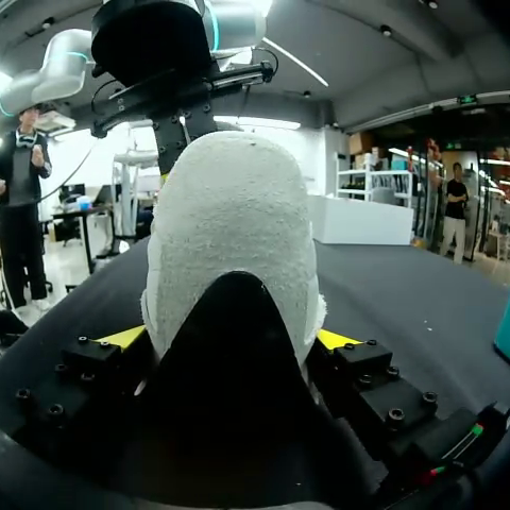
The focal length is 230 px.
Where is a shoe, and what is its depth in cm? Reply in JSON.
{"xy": [233, 211], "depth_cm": 6.9}
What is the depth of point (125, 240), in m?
1.859
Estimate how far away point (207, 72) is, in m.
0.125
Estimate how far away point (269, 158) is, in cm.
7.0
